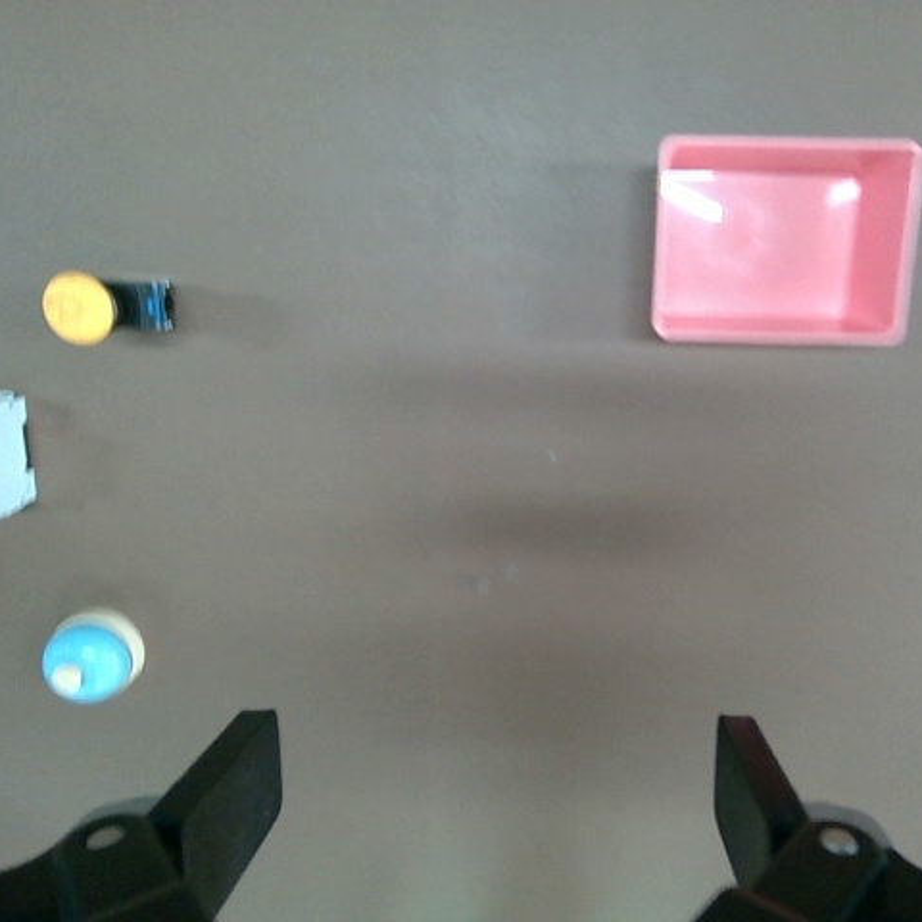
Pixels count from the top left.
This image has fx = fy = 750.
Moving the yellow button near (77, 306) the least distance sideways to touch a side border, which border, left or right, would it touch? left
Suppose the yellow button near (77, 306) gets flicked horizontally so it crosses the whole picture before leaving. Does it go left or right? right
